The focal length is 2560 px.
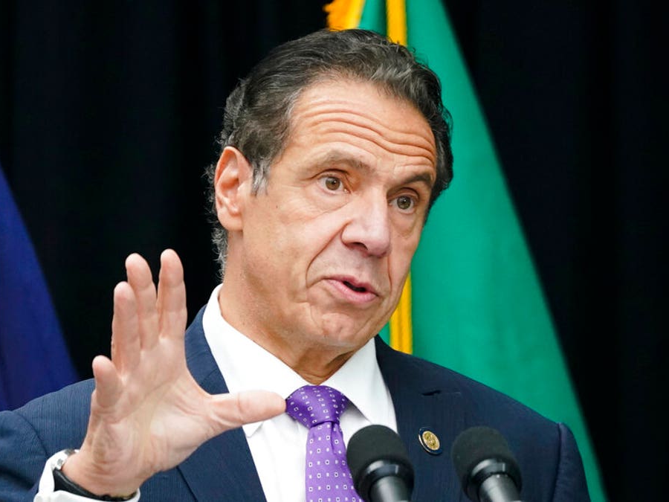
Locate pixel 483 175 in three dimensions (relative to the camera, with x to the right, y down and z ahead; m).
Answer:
(0.39, -0.20, 6.73)

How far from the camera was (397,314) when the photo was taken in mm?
6491

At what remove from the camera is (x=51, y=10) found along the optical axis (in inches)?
252

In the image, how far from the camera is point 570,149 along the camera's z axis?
6777 millimetres

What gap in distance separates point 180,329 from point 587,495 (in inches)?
72.2

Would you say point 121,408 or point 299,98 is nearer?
point 121,408

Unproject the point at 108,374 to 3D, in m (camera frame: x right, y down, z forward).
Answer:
(-0.32, 0.18, 3.68)

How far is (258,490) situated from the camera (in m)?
4.65

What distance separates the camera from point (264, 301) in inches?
203

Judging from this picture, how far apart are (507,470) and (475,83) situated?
3.58m

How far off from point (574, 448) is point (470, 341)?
1.10m

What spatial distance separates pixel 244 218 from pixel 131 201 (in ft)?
4.01

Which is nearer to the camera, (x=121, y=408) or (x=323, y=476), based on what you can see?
(x=121, y=408)

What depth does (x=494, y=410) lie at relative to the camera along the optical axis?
5.48m

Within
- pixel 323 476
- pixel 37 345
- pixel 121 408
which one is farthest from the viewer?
pixel 37 345

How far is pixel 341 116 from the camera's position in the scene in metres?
5.18

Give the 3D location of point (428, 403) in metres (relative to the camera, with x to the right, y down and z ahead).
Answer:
(0.19, 0.32, 5.30)

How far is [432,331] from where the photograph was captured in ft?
21.8

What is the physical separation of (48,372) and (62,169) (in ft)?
1.69

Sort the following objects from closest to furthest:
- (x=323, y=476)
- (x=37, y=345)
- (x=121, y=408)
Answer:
(x=121, y=408) < (x=323, y=476) < (x=37, y=345)

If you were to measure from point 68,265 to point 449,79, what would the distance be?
1157mm

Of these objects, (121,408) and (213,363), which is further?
(213,363)

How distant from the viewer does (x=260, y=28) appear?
6703 mm
